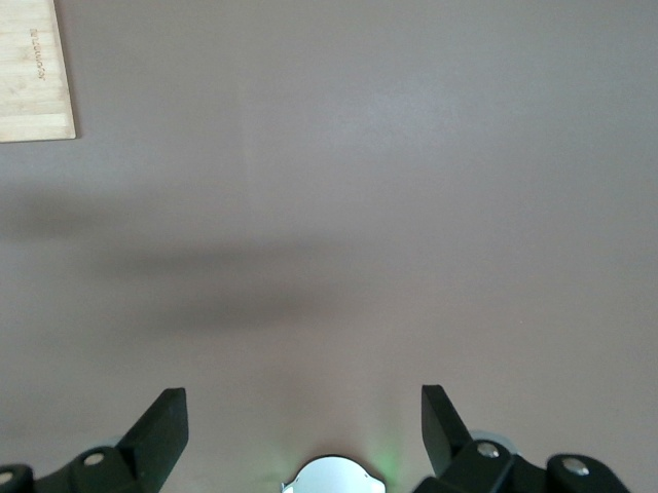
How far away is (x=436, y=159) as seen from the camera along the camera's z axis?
24.06 inches

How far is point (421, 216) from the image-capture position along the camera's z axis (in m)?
0.629

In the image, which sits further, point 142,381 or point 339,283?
point 142,381

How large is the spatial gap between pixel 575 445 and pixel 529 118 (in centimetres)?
57.2

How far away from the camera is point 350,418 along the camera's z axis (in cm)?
70.3

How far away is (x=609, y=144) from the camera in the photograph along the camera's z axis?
0.600 m

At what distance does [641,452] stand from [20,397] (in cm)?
111.4

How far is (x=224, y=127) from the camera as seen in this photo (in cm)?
61.0

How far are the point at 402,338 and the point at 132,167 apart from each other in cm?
51.9

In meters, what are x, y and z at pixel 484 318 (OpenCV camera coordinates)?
(0.254, 0.118, 0.659)

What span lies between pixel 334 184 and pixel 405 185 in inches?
4.35

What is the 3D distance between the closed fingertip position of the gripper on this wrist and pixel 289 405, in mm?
583

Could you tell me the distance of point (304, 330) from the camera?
26.46 inches

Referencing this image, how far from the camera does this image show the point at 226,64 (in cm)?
59.2

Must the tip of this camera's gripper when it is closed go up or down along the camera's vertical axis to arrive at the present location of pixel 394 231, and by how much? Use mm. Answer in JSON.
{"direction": "up", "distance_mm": 86}

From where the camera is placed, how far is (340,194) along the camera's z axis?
24.64 inches

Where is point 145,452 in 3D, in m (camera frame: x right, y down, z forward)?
(-0.055, 0.061, 0.117)

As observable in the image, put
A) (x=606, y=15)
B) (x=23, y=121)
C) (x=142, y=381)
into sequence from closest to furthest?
(x=606, y=15)
(x=23, y=121)
(x=142, y=381)

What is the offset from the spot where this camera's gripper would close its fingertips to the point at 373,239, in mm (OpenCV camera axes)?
(78, -73, 475)

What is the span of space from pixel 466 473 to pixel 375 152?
555 millimetres

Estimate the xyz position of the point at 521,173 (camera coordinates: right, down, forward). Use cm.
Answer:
(29.4, -11.6, 61.2)

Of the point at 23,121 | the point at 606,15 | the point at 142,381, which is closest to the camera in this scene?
the point at 606,15

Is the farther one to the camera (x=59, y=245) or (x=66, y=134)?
(x=59, y=245)

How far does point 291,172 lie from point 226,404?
423mm

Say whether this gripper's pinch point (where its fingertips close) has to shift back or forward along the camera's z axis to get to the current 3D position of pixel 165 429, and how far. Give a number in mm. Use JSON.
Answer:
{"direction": "back", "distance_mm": 34}

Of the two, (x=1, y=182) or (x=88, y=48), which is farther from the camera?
(x=1, y=182)

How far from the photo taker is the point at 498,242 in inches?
24.95
